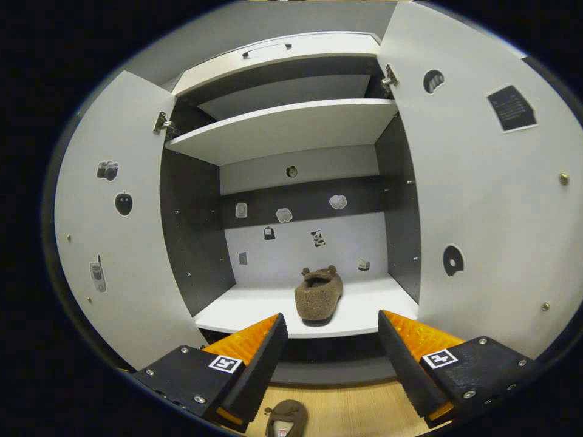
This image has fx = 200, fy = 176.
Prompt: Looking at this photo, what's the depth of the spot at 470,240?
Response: 13.5 cm

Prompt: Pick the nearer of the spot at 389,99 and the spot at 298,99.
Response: the spot at 389,99

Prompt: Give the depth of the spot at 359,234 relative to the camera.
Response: 56.0 cm

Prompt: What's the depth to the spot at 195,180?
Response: 48.6 cm

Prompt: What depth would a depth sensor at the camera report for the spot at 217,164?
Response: 58.9 cm

